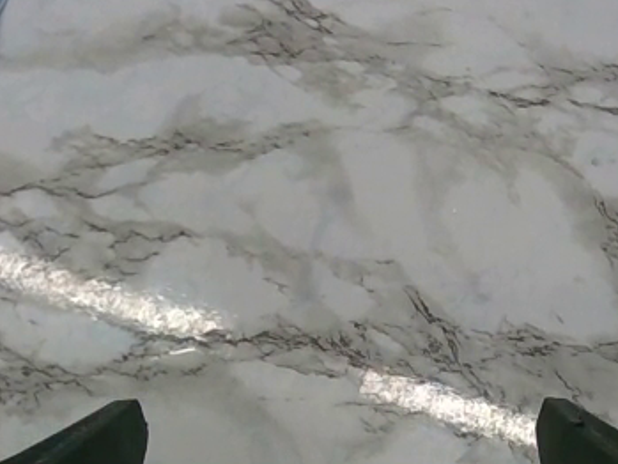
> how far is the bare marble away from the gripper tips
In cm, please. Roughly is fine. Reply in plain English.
Roughly 21 cm.
